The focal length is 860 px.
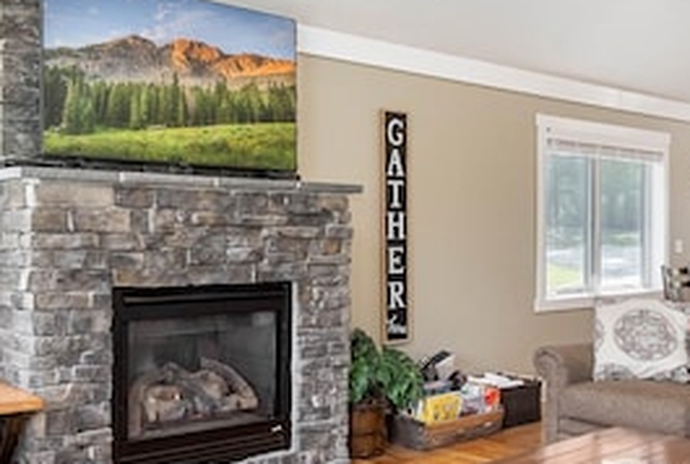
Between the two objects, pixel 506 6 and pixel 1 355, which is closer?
pixel 1 355

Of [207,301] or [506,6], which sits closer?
[207,301]

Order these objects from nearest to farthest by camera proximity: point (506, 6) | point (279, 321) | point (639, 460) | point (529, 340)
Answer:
point (639, 460) < point (279, 321) < point (506, 6) < point (529, 340)

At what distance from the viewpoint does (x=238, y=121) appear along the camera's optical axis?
4.45 meters

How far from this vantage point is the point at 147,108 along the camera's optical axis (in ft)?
13.3

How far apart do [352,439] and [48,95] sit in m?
2.42

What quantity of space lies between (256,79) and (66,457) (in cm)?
215

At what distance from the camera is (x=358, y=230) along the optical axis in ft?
17.1

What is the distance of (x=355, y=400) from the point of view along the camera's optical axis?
15.5 feet

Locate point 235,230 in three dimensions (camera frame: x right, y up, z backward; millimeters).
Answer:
(-531, 6, -4094)

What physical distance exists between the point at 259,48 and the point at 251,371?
1699mm

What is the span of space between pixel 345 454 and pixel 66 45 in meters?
2.48

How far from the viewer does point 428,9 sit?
16.9 ft

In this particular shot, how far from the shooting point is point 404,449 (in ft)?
16.2

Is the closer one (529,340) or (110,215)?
(110,215)

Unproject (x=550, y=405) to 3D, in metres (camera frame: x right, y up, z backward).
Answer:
(1.04, -0.89, -4.52)

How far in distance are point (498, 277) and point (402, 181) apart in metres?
1.18

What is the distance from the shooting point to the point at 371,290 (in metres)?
5.28

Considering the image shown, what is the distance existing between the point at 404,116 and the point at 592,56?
1730 millimetres

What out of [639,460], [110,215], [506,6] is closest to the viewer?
[639,460]

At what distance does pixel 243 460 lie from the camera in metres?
4.13

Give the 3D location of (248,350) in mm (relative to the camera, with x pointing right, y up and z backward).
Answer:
(-498, -602, -4353)

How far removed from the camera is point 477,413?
524 cm
